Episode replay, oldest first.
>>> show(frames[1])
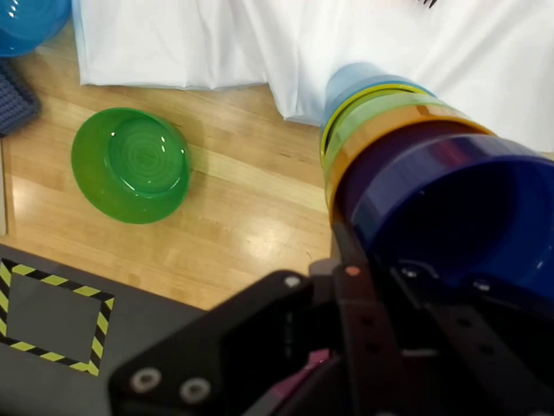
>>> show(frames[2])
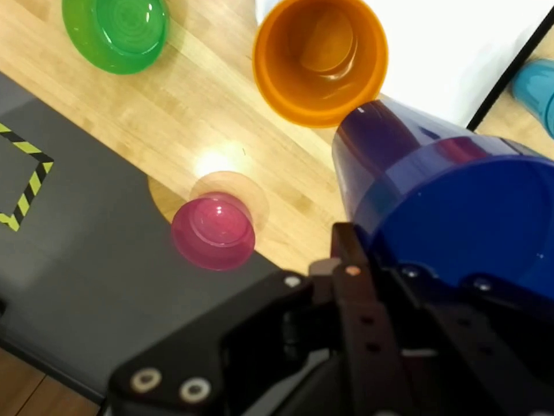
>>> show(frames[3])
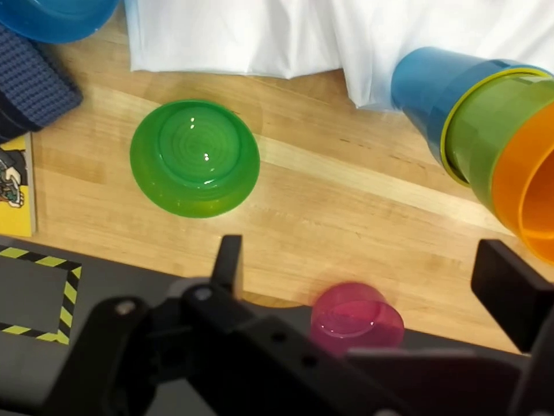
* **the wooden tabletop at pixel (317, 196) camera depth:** 47 cm
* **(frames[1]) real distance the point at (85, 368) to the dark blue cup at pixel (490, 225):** 215 cm
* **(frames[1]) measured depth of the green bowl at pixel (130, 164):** 47 cm
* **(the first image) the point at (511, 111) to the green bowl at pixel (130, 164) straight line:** 39 cm
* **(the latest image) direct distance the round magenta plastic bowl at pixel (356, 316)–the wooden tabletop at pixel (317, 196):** 19 cm
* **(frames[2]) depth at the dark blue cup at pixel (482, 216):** 19 cm
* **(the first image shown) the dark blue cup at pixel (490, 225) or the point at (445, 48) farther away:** the point at (445, 48)
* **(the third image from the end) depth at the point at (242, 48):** 39 cm
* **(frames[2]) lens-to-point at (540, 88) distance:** 42 cm
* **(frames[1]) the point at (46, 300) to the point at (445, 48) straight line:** 192 cm
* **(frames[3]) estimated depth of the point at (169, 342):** 11 cm
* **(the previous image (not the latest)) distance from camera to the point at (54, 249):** 204 cm
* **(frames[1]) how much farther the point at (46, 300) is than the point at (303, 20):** 144 cm
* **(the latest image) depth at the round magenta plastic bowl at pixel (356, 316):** 56 cm
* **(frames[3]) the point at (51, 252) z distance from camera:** 168 cm
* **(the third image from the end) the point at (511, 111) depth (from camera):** 40 cm
